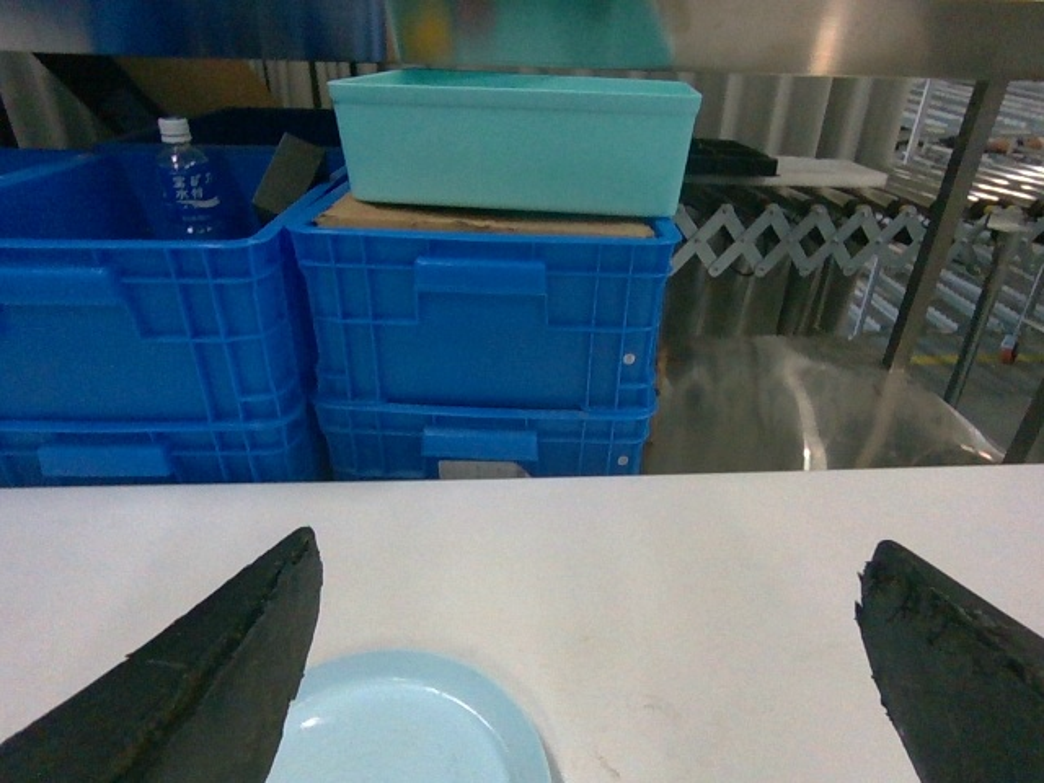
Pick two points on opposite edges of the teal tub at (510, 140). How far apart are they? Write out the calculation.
Real span ≈ 29.8 cm
Endpoints: (340, 132), (687, 150)
Span in the image = √((687 - 340)² + (150 - 132)²) = 347 px
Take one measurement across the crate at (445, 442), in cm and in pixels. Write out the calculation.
Real span ≈ 29.4 cm
Endpoints: (327, 439), (642, 448)
Span in the image = √((642 - 327)² + (448 - 439)²) = 315 px
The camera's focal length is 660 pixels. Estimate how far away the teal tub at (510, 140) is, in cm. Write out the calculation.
Distance from the camera = focal length · real span / span in the image = 660 · 29.8 / 347 = 56.7 cm
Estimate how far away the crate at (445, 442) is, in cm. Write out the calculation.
Distance from the camera = focal length · real span / span in the image = 660 · 29.4 / 315 = 61.6 cm
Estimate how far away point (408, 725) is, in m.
0.37
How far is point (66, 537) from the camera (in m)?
0.50
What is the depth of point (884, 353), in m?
1.50
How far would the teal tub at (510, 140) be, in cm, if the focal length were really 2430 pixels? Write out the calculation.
Distance from the camera = focal length · real span / span in the image = 2430 · 29.8 / 347 = 208.7 cm
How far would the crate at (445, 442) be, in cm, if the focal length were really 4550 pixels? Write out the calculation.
Distance from the camera = focal length · real span / span in the image = 4550 · 29.4 / 315 = 424.7 cm
